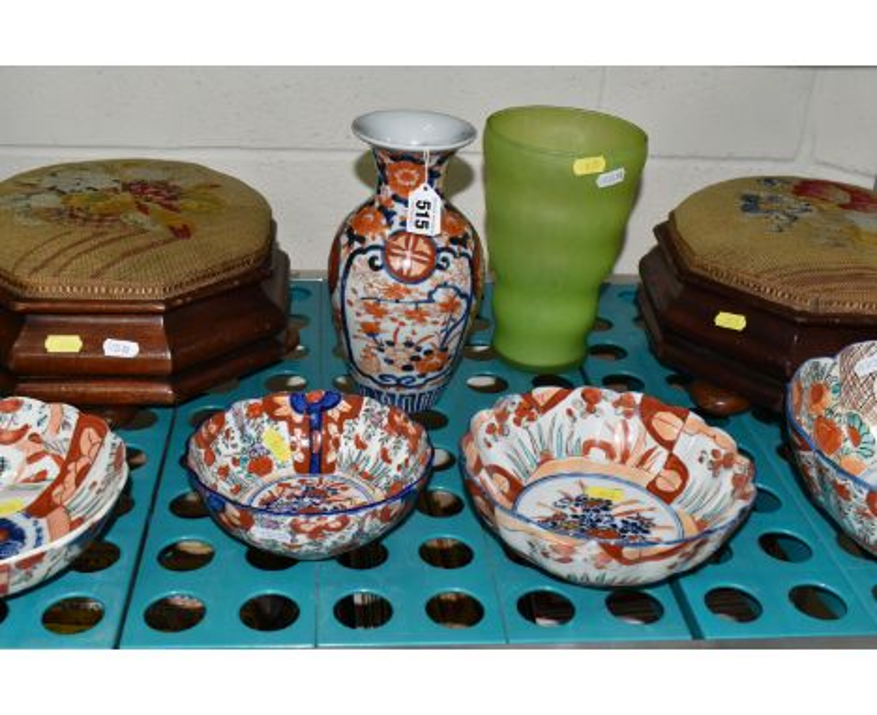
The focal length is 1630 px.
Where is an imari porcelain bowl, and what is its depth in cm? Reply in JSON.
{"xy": [604, 485], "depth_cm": 129.8}
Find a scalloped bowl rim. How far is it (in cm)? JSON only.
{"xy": [621, 543], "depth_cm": 114.1}
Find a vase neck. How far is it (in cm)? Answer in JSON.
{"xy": [409, 173], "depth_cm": 130.2}
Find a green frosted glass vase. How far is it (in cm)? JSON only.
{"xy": [555, 225], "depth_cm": 138.6}
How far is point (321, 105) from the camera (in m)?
1.576
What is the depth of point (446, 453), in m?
1.356
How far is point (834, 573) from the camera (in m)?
1.233
